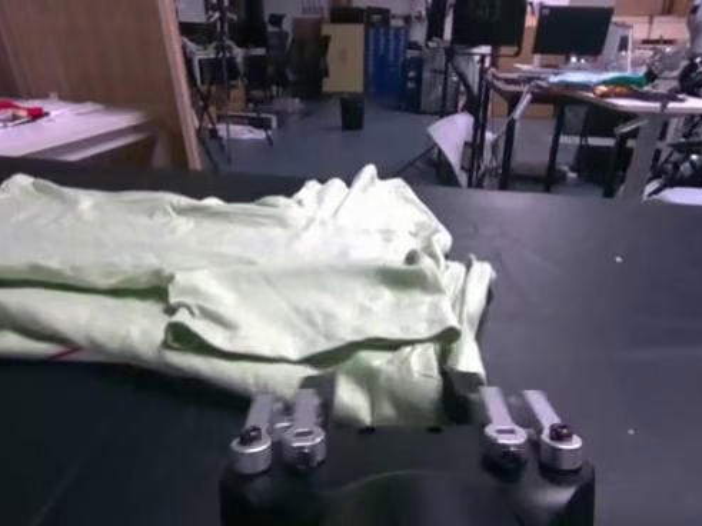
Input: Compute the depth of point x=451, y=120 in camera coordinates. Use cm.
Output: around 324.0 cm
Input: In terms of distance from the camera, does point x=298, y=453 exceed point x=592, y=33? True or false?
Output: false
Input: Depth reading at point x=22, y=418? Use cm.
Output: around 24.8 cm
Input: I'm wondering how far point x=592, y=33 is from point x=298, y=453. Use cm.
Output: around 404.5 cm
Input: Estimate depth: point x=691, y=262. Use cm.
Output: around 40.3 cm
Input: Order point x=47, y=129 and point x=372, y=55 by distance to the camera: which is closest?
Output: point x=47, y=129
